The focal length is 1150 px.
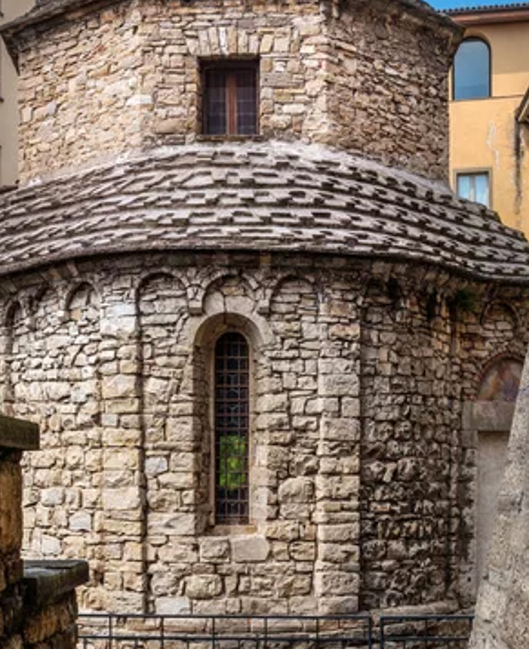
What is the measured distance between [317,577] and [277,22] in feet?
20.5

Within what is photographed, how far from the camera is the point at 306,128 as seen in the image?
12.9 meters

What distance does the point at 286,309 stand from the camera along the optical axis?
1106 cm

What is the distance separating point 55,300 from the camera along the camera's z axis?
11.7m

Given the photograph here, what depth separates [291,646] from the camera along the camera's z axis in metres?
10.7

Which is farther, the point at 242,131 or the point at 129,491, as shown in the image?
the point at 242,131

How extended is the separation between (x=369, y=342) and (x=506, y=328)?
7.44ft

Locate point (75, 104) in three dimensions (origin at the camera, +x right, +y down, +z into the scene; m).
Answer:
(-2.33, -2.71, 13.94)

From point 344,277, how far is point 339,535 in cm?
246

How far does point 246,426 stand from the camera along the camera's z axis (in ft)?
37.2

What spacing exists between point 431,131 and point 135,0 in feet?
13.3

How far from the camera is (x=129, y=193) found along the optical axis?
471 inches

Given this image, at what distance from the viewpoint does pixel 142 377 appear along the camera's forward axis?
11.1 m

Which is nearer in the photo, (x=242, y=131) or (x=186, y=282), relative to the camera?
(x=186, y=282)

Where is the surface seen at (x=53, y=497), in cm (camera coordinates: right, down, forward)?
(-211, 173, 1152)

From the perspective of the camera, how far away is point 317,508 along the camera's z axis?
1106 cm

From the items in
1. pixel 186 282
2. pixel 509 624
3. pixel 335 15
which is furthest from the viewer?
pixel 335 15

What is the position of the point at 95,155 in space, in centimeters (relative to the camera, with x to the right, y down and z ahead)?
(-201, -201, 1350)

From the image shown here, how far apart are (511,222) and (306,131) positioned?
14.9 metres

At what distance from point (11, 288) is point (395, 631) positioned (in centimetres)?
519

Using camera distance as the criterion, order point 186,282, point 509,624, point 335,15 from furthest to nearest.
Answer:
point 335,15, point 186,282, point 509,624

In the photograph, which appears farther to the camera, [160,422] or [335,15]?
[335,15]

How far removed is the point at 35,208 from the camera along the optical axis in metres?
13.2
